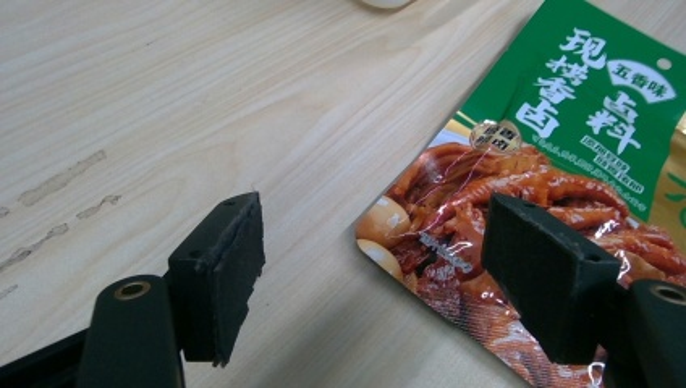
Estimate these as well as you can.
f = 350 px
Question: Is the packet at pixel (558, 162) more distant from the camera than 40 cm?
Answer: No.

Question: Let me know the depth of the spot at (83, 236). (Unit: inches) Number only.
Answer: 6.0

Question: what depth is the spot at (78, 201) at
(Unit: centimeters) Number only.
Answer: 15.9

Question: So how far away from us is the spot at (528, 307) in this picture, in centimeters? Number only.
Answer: 8.1

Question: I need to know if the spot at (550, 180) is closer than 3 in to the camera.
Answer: No.

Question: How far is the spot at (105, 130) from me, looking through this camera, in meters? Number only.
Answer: 0.177

